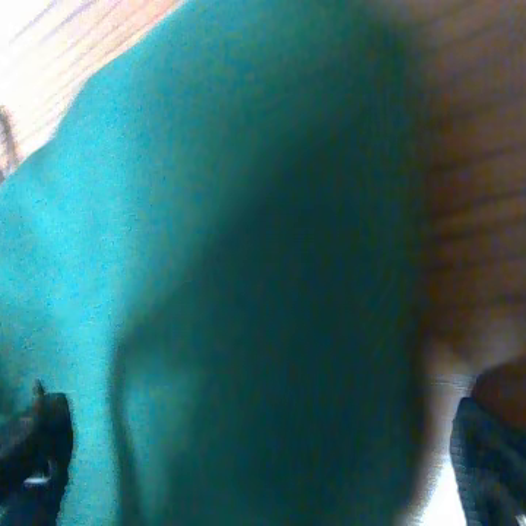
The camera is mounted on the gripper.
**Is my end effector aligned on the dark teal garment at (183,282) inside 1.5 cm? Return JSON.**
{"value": false}

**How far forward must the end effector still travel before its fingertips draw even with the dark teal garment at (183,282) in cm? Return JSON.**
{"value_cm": 3}

